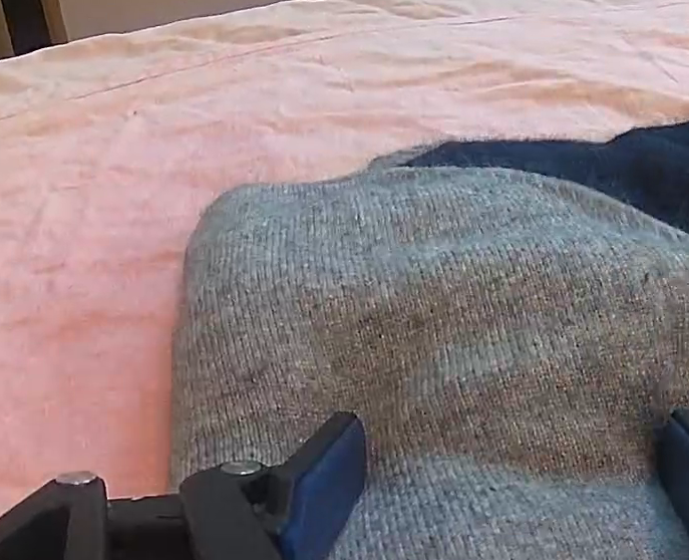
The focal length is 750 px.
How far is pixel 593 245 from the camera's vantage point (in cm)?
16.5

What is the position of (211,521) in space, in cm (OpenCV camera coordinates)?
(-1.8, 3.0, 9.0)

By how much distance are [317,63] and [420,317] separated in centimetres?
31.8

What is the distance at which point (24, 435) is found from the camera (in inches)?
8.35

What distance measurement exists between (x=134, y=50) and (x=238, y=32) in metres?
0.085

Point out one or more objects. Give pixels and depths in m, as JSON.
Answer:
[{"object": "pink bed", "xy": [23, 209], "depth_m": 0.343}, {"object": "grey garment", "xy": [504, 309], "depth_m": 0.155}]

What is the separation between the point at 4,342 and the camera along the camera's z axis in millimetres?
254

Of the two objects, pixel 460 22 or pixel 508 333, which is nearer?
pixel 508 333

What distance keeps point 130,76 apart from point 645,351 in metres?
0.435

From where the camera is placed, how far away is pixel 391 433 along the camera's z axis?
142 millimetres

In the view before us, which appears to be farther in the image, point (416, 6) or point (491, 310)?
point (416, 6)

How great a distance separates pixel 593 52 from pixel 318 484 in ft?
1.181

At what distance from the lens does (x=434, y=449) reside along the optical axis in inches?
5.45

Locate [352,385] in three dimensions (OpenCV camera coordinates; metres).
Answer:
(0.001, 0.021, 0.150)

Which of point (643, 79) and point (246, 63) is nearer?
point (643, 79)

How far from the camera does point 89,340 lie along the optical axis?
0.247 meters

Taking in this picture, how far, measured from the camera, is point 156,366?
0.752 ft

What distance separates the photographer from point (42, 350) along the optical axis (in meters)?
0.246
